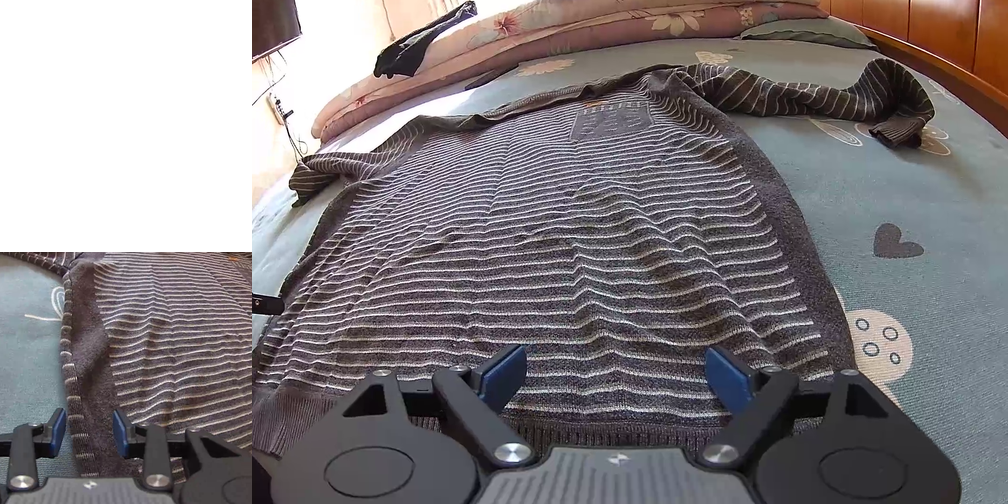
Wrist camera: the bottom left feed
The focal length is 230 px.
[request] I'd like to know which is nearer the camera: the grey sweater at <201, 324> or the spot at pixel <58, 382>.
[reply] the spot at pixel <58, 382>
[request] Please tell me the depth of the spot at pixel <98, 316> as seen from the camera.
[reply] 23.7 cm
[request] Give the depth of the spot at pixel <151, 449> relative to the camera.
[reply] 8.6 cm
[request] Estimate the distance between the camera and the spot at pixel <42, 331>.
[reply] 21.9 cm
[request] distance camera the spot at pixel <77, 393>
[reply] 17.7 cm
